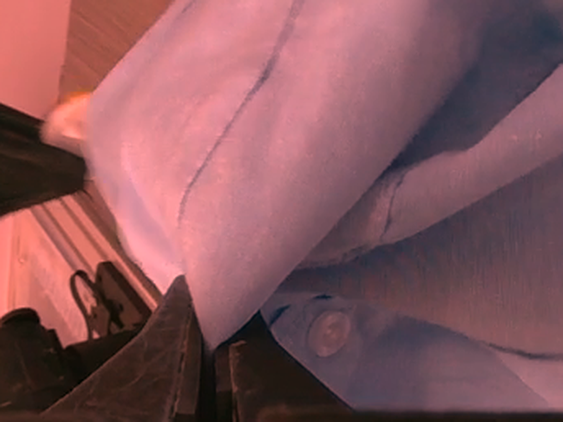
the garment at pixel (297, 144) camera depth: 0.140 m
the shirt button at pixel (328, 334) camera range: 0.170 m
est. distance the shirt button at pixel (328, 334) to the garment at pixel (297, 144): 0.053 m
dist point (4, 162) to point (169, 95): 0.097 m
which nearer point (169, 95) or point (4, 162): Point (169, 95)
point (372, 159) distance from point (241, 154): 0.028 m
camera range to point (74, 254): 0.636 m
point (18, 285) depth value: 0.774 m
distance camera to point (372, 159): 0.148 m
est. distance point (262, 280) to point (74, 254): 0.545 m
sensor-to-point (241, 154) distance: 0.138 m
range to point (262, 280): 0.125 m
